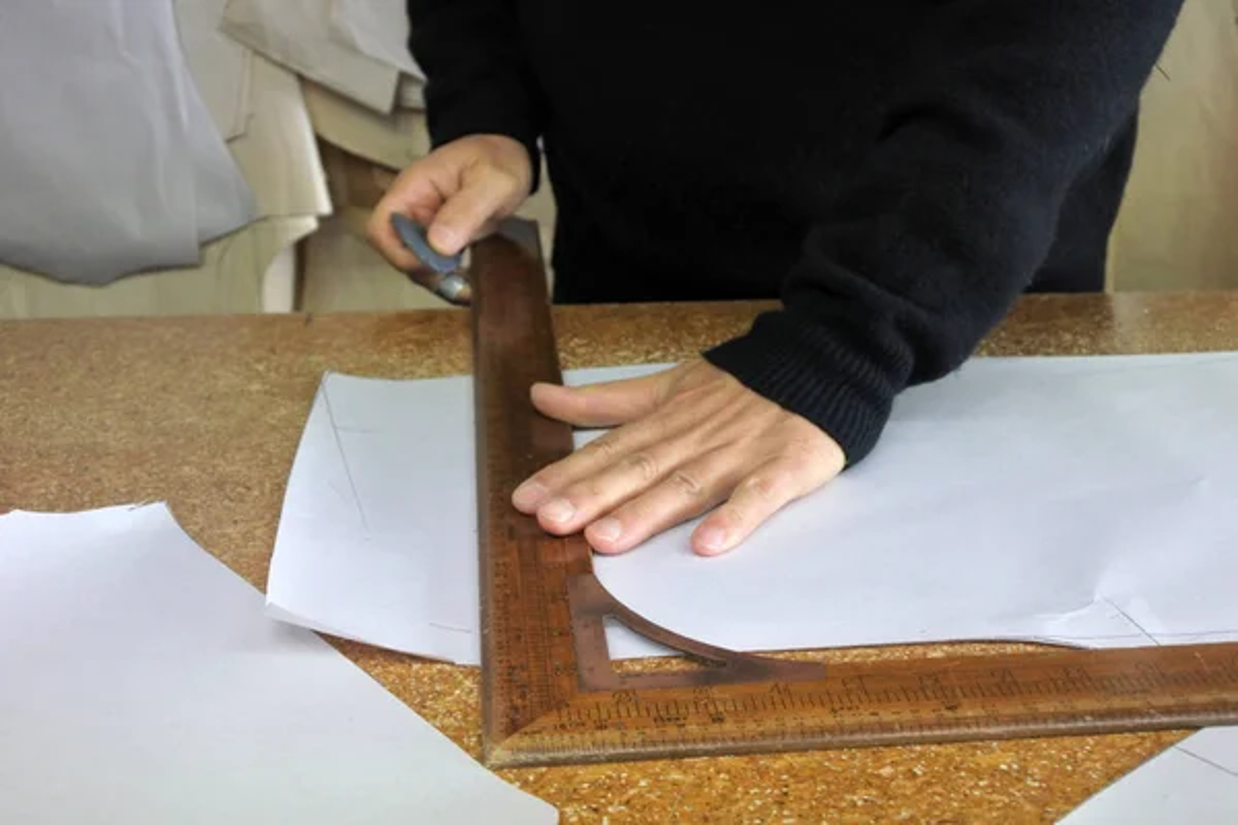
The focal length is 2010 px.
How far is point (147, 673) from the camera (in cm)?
84.0
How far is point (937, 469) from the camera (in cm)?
100.8
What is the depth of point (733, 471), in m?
0.978
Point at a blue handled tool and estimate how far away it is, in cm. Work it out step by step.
Location: (434, 260)
Endpoints: (393, 213), (467, 302)
Size in the image = √((467 − 393)² + (302 − 213)²) = 116 px
Actual size ≈ 7.0 cm
Depth = focal length × actual size / size in the image = 2010 × 7.0 / 116 = 121.3 cm
